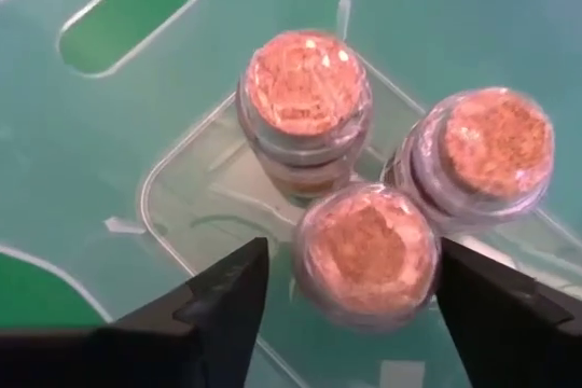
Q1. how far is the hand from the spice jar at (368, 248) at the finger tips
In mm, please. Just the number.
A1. 24

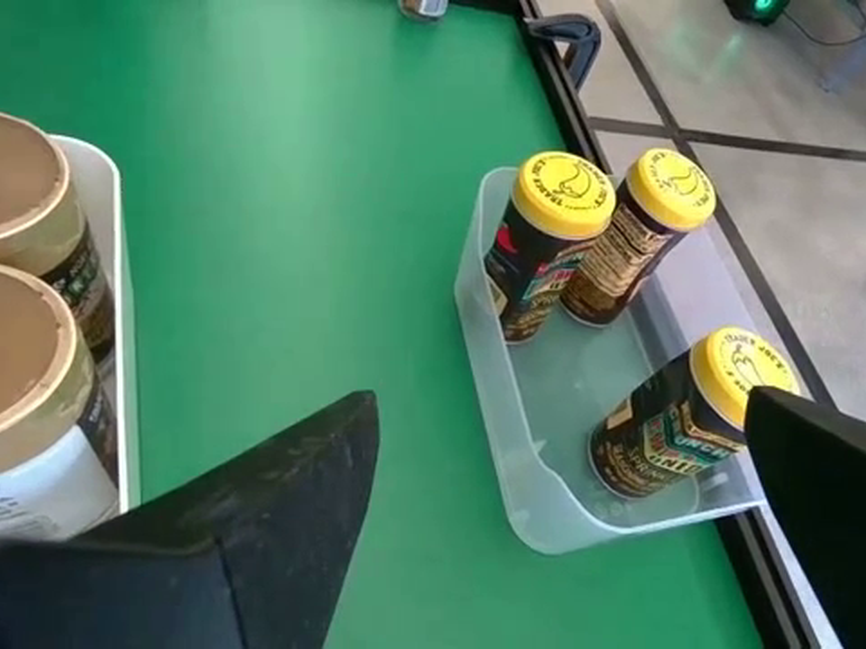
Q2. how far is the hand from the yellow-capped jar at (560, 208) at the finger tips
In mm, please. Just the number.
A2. 177

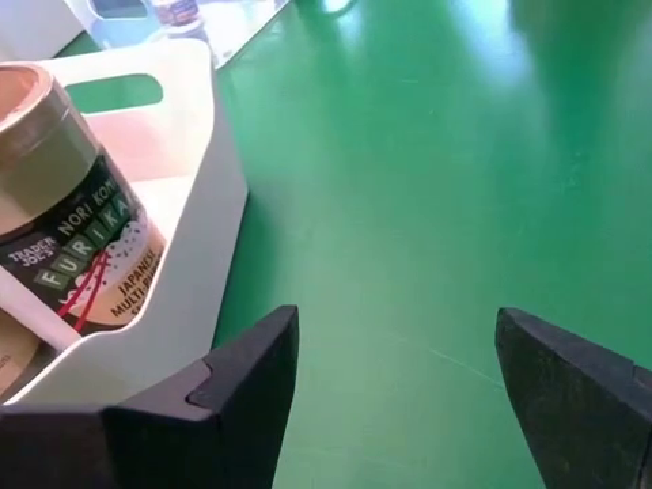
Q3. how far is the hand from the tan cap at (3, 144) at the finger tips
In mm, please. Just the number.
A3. 105

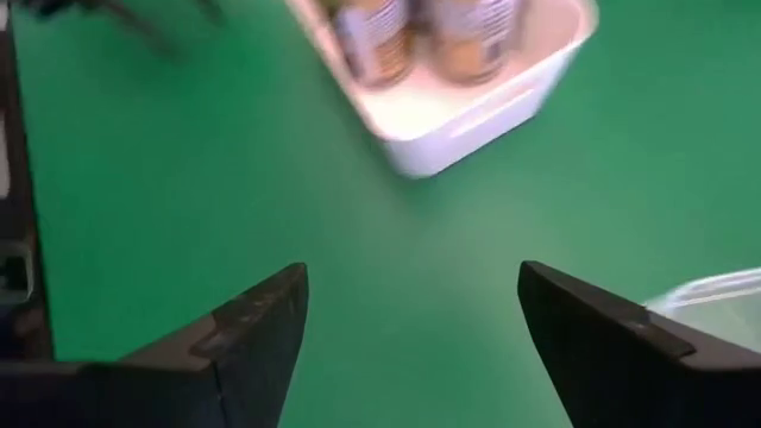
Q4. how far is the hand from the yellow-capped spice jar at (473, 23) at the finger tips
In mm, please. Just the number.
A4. 194

